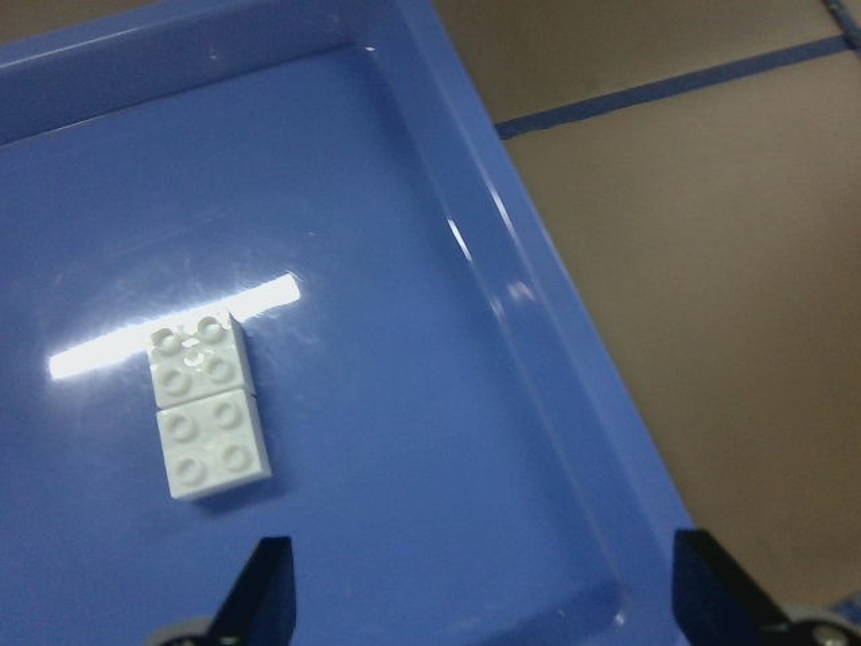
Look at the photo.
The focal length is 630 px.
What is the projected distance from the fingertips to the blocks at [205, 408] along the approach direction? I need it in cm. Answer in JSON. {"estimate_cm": 6.9}
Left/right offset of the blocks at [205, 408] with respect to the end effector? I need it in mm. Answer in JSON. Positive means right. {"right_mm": -95}
